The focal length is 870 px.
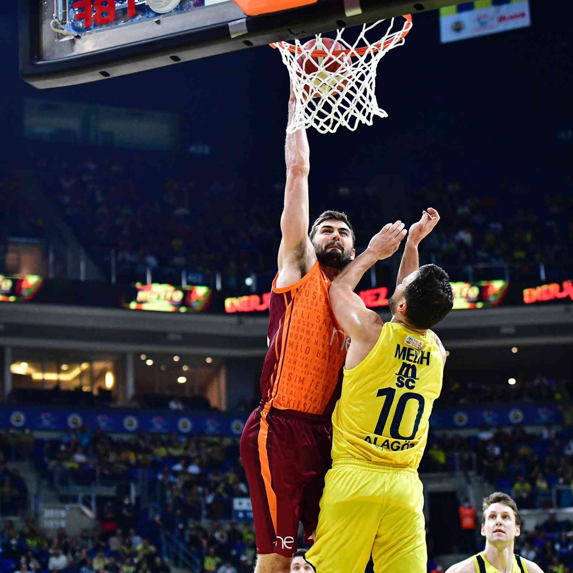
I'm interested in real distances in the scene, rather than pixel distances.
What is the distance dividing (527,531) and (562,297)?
282 inches

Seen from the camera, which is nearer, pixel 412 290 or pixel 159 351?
pixel 412 290

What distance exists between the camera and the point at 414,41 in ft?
101

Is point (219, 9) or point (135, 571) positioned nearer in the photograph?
point (219, 9)

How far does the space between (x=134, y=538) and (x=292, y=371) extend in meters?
13.9

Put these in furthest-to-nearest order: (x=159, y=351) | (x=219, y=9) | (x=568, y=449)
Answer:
(x=159, y=351), (x=568, y=449), (x=219, y=9)

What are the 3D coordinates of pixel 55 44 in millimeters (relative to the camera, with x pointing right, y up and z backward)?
(-1164, 1220, -4391)

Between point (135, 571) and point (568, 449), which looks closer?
point (135, 571)

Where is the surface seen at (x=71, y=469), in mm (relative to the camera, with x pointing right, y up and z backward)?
(-4711, -4006, -19062)

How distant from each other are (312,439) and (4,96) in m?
27.4

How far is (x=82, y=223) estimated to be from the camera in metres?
26.1

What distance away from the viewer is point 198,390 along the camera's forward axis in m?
28.1

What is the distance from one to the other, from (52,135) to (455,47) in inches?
569

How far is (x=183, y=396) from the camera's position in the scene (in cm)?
2575

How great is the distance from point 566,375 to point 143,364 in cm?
1323

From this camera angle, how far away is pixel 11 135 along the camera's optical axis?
29250 mm

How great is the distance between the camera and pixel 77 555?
16.4 metres

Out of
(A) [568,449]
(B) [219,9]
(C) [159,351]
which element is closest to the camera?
(B) [219,9]

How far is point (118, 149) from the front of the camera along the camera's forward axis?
102 feet

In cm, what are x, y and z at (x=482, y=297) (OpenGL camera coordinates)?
(537, -31, -2381)

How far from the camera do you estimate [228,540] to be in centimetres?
1800

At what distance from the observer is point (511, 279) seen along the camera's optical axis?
23.8 metres

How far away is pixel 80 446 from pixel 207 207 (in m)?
10.9
